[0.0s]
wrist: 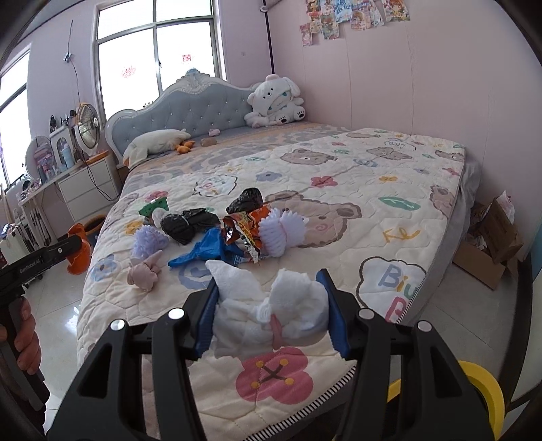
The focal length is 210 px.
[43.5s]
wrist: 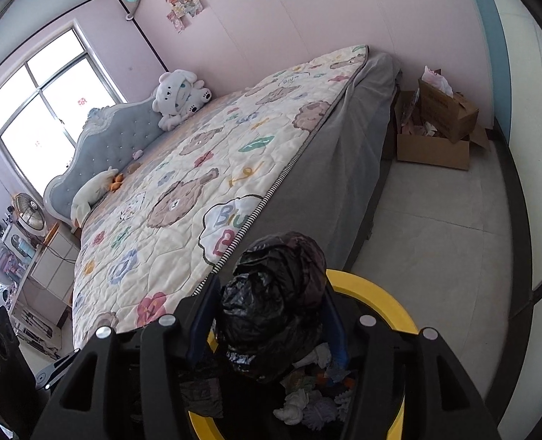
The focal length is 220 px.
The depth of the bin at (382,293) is 21 cm.
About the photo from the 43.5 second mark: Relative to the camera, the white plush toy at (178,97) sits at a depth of 192 cm.
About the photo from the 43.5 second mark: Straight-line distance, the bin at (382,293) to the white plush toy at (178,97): 242 cm.
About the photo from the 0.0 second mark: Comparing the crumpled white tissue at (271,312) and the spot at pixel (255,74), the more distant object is the spot at pixel (255,74).
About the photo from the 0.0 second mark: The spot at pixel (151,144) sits 150 cm from the camera.
